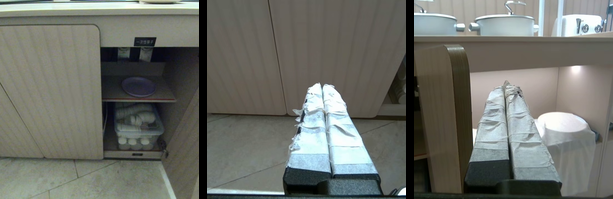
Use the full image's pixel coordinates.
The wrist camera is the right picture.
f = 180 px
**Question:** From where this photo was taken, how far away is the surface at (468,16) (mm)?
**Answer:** Around 980 mm.

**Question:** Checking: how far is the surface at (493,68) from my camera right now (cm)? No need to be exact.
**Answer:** 57 cm.

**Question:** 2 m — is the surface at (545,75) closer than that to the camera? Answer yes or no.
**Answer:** yes

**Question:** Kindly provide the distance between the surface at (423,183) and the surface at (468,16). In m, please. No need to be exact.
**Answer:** Somewhere around 0.90 m.

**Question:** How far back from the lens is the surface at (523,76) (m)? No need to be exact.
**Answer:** Estimated at 1.04 m.

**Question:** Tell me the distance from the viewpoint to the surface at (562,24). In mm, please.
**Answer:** I'd estimate 1222 mm.

